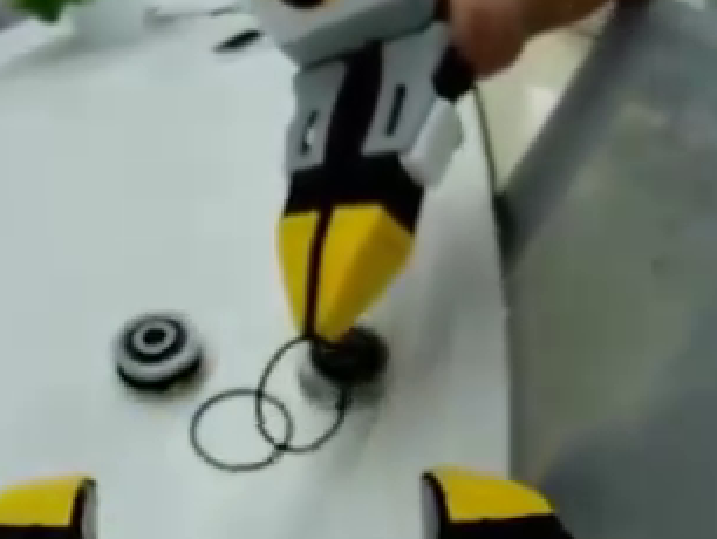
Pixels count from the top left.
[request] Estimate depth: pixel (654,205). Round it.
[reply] 23 centimeters
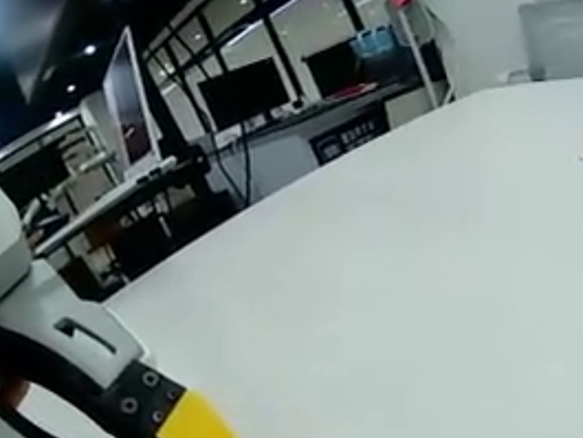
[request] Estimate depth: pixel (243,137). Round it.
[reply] 249 centimeters
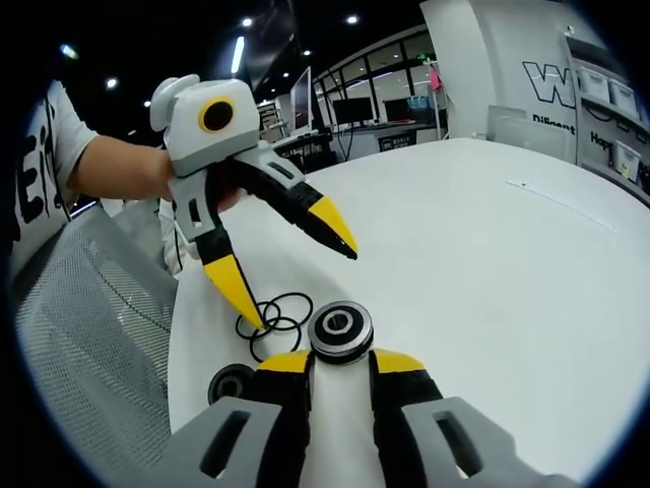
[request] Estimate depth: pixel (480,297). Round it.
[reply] 14 centimeters
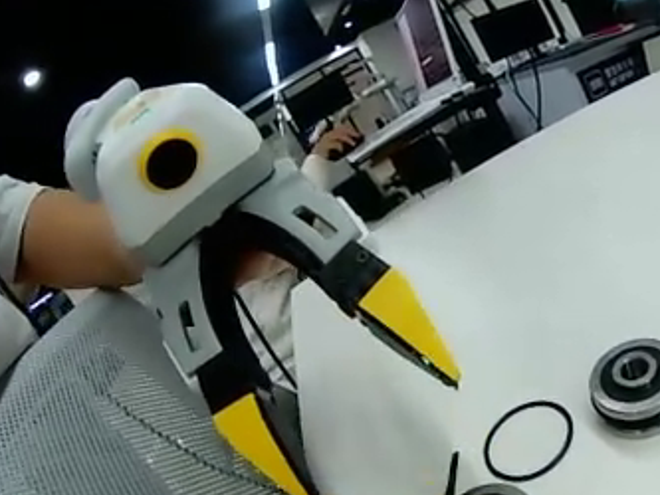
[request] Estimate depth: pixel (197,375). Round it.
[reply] 16 centimeters
